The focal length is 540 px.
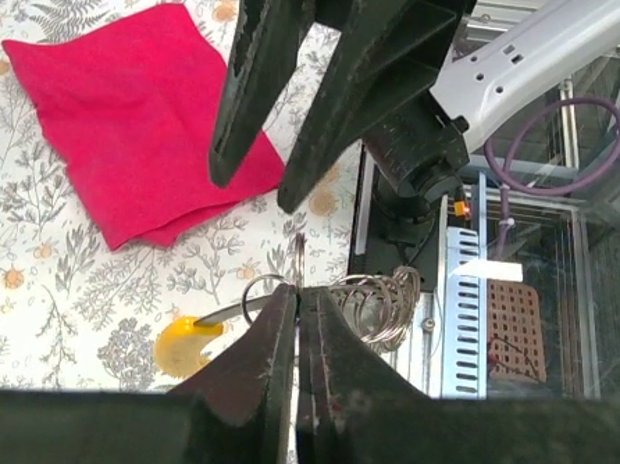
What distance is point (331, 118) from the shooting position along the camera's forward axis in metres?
0.134

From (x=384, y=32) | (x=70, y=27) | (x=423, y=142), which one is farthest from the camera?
(x=70, y=27)

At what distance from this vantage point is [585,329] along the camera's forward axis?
0.516 metres

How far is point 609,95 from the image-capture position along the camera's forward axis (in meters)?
0.695

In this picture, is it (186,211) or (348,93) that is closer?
(348,93)

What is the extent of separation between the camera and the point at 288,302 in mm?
125

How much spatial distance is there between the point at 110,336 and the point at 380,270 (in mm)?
259

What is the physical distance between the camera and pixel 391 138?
435mm

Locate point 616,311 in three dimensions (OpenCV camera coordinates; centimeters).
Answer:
(30.7, 8.0, 53.6)

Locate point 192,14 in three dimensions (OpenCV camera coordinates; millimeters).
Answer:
(-146, -271, 669)

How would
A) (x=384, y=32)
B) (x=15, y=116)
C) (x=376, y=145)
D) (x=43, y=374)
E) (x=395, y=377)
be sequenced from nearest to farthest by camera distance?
1. (x=395, y=377)
2. (x=384, y=32)
3. (x=376, y=145)
4. (x=43, y=374)
5. (x=15, y=116)

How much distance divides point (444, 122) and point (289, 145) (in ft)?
0.692

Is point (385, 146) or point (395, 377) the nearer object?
point (395, 377)

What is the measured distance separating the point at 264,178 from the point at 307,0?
40.0 cm

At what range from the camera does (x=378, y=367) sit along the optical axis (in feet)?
0.291

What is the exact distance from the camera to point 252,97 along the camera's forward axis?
0.457 feet

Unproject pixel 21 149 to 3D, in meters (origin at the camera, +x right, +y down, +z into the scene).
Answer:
(-0.312, -0.090, 0.581)

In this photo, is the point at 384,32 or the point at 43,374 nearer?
the point at 384,32

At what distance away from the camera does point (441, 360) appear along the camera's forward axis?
1.618 ft

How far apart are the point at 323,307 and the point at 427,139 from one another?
32.5 centimetres

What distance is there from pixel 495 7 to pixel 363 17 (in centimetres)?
64.3

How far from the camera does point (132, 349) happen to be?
491 millimetres

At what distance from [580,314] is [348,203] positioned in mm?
252
